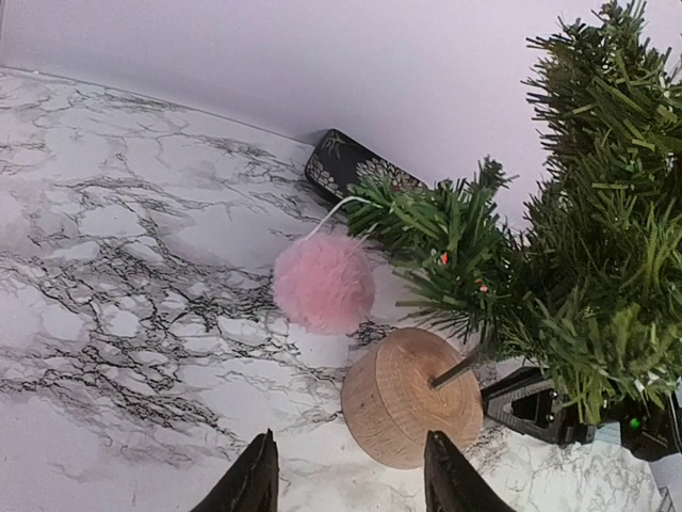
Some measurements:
For this photo, is point 312,378 or point 213,473 closer to the camera?
Answer:
Point 213,473.
depth of point 370,155 relative to point 100,472, how much more
No need to be exact. Say it as you would aloud.
Answer:
Forty-two centimetres.
So how far away from us is point 502,108 in this picture? No need to be exact. Say it as you would aloud.
Answer:
Fifty-eight centimetres.
What's the straight distance from point 213,473 over to point 64,462? No need to be exact. Say it as you would aloud.
Answer:
Nine centimetres.
